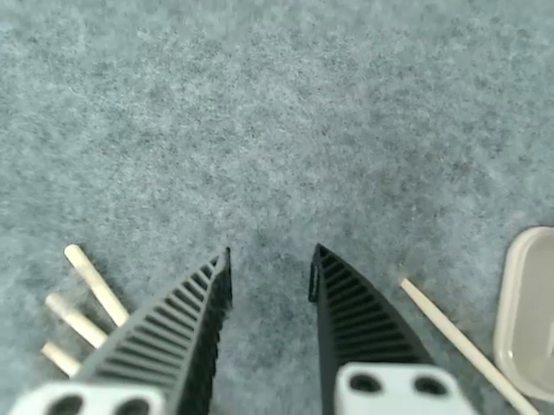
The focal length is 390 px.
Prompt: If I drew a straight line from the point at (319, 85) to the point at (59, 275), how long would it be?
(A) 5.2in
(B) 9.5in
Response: A

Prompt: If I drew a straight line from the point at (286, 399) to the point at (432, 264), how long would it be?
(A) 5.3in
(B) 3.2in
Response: B

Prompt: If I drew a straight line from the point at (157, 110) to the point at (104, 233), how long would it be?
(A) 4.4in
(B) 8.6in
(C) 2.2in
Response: C

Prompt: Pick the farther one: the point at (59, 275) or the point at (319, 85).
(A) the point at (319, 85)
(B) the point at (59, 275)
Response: A

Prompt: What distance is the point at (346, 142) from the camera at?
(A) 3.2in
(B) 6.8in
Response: B

